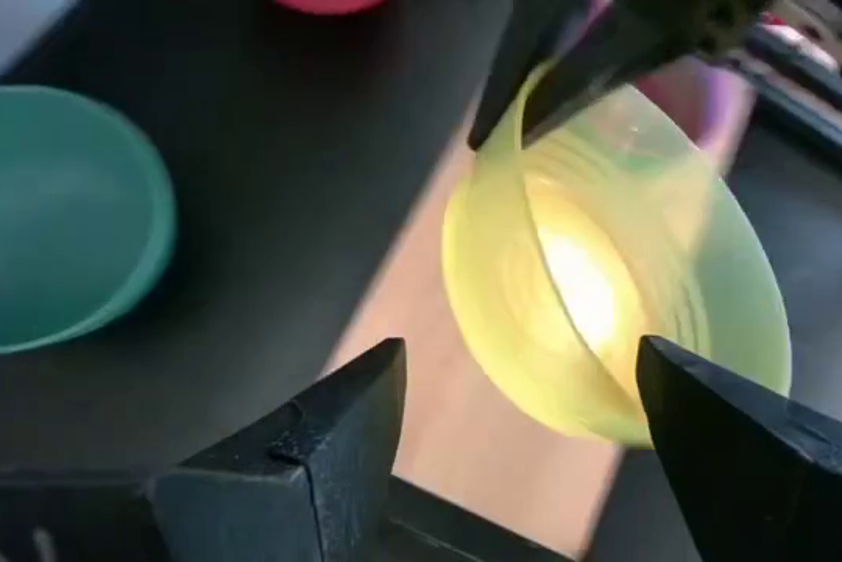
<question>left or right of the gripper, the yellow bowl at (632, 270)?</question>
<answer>Right.</answer>
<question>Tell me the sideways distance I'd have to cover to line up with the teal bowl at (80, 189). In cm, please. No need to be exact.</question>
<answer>Left: 27 cm.</answer>
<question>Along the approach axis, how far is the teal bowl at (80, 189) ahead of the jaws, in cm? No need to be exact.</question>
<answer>23 cm.</answer>
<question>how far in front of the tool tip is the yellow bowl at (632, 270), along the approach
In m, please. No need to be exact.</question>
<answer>0.10 m.</answer>
